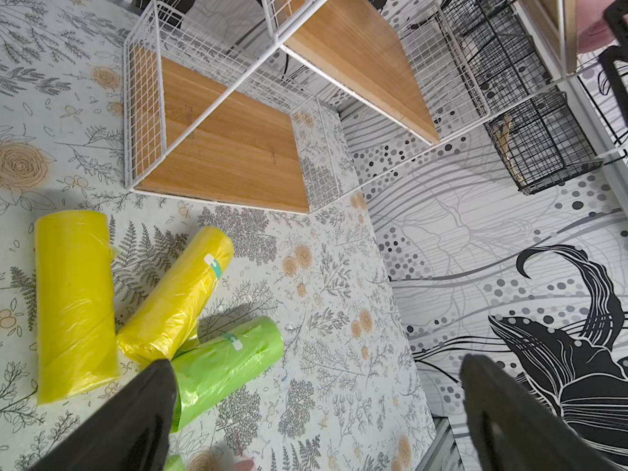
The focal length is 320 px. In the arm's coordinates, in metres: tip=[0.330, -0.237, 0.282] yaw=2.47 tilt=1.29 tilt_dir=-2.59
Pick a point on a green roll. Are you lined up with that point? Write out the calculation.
Green roll: at (229, 360)
Spot straight below the gripper: (36, 419)
Error right in the image ≈ 0.127 m
Error up in the image ≈ 0.050 m
Image right, in the arm's axes = (cos(yaw), sin(yaw)) = (cos(2.47), sin(2.47)) = (-0.783, 0.622)
Image up, in the arm's axes = (-sin(yaw), cos(yaw)) = (-0.622, -0.783)
Move = error right × image right + error up × image up = 0.127 × (-0.783, 0.622) + 0.050 × (-0.622, -0.783) = (-0.131, 0.040) m
New position = tip + move = (0.330, -0.237) + (-0.131, 0.040) = (0.199, -0.197) m
Distance to move = √((-0.131)² + 0.040²) = 0.137 m
Lined up (within 0.02 m)? 0.137 ≥ 0.02, so no
